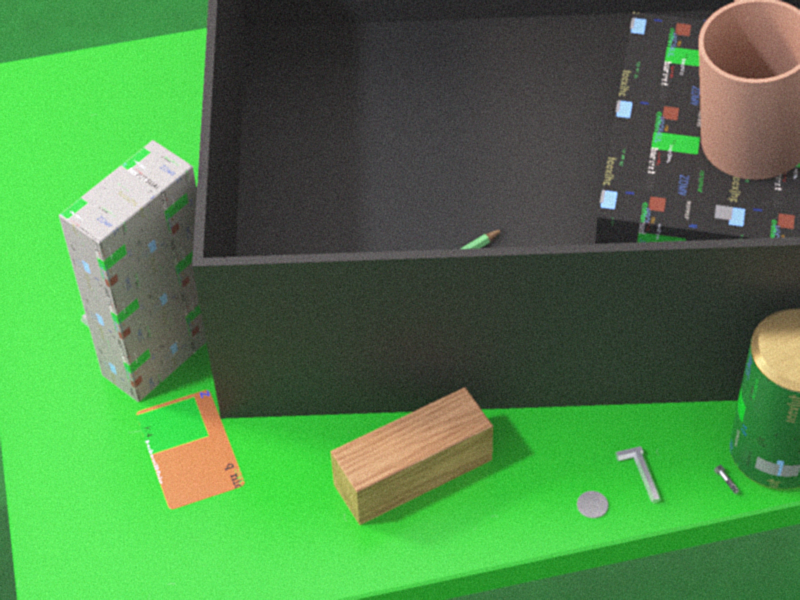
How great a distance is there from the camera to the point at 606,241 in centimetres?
130.2

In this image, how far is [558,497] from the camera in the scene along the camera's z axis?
119.5 centimetres

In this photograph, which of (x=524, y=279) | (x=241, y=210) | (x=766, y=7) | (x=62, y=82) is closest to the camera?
(x=524, y=279)

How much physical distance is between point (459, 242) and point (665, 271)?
24.3cm

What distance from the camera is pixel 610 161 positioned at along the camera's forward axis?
1.315 metres

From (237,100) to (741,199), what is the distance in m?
0.398

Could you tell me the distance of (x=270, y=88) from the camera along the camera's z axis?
1.437 metres

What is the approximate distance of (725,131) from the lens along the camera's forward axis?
4.155ft

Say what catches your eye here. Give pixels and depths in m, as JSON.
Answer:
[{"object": "block", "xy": [412, 455], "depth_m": 1.168}, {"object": "box", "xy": [138, 268], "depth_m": 1.163}]

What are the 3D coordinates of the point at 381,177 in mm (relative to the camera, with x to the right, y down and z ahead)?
(-14, -95, 1374)

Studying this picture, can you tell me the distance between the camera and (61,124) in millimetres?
1422

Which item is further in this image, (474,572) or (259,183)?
(259,183)

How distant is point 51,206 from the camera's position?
1.368 m

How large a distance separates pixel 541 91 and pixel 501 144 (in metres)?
0.067

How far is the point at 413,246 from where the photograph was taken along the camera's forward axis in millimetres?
1330

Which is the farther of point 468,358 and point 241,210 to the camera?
point 241,210

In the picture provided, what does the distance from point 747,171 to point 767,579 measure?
71.6 cm

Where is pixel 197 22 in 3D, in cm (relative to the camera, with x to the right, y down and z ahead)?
(-27.8, -38.0, 242.5)
